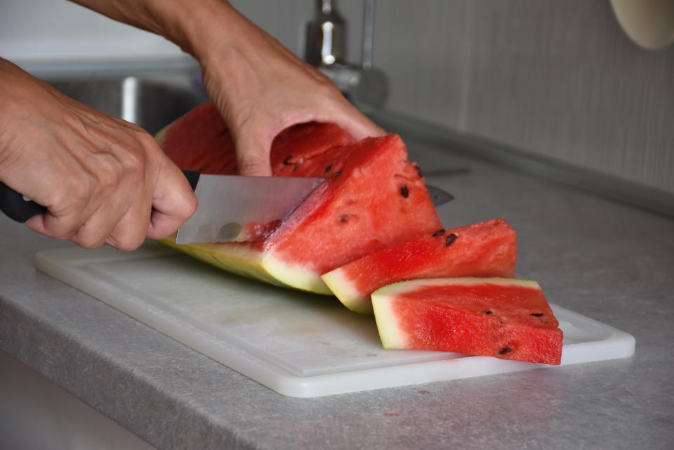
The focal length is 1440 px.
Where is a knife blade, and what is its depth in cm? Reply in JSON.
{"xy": [251, 204], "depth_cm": 89.3}
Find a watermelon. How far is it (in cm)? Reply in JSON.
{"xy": [327, 215], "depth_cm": 88.9}
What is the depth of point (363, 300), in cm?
84.7
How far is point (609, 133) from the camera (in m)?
1.23
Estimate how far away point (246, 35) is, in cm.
100.9
